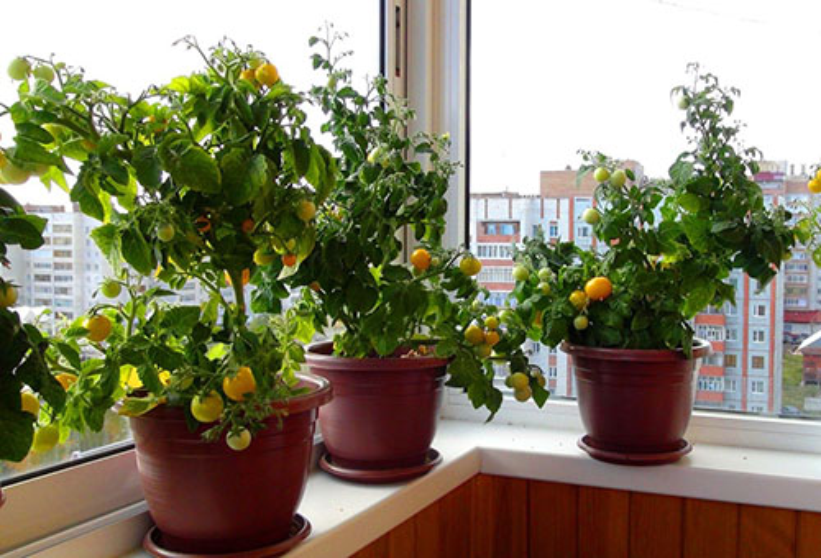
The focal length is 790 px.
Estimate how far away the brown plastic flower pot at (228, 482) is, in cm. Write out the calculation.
Edges: (129, 421), (317, 421)
Physical span: about 24.1 cm
Span in pixels = 317 - 129 = 188 px
Depth = focal length * physical span / span in pixels = 790 * 24.1 / 188 = 101.3 cm
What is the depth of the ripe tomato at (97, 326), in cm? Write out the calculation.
Edges: (98, 314), (98, 342)
Physical span: about 3.4 cm
Span in pixels = 342 - 314 = 28 px
Depth = focal length * physical span / span in pixels = 790 * 3.4 / 28 = 95.9 cm
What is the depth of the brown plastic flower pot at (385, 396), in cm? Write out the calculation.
Edges: (307, 368), (447, 368)
Physical span: about 23.7 cm
Span in pixels = 447 - 307 = 140 px
Depth = focal length * physical span / span in pixels = 790 * 23.7 / 140 = 133.7 cm
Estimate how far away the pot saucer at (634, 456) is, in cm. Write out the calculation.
Edges: (577, 445), (691, 450)
Physical span: about 21.5 cm
Span in pixels = sqrt((691 - 577)^2 + (450 - 445)^2) = 114 px
Depth = focal length * physical span / span in pixels = 790 * 21.5 / 114 = 149.0 cm
